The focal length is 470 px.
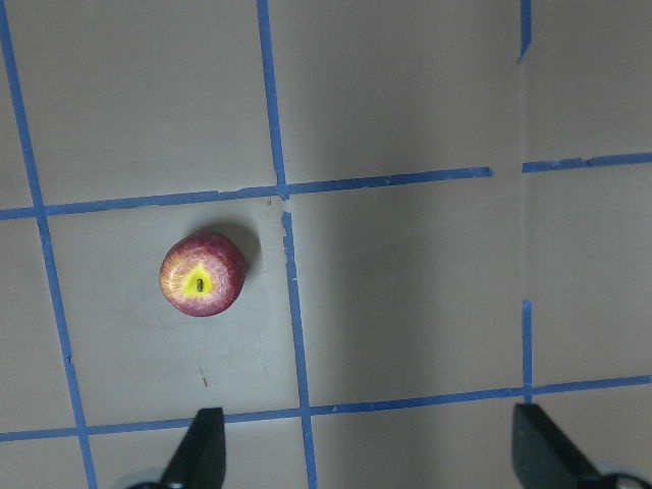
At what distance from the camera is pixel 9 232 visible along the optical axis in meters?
0.465

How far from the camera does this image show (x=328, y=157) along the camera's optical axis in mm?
457

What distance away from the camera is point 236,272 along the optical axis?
41.9 cm

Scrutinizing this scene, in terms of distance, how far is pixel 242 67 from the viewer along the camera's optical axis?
44.0 centimetres

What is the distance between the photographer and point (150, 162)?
0.455 metres

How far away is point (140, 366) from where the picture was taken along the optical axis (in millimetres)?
495

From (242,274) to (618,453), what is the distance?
0.461 m

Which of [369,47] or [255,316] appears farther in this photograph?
[255,316]

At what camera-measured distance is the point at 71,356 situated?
0.492 m

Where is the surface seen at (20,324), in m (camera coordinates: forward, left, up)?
(0.484, 0.316, -0.080)

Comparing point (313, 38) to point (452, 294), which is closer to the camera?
point (313, 38)

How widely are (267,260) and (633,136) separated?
0.378 metres

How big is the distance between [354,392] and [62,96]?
411 mm

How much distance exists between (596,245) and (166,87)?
0.449 m

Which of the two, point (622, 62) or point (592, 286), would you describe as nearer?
point (622, 62)

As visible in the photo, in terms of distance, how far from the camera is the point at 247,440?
514 mm

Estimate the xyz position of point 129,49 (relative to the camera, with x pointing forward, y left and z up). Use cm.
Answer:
(43.5, 18.3, 18.2)

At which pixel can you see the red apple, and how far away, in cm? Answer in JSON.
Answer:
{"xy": [202, 273], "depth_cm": 41.2}
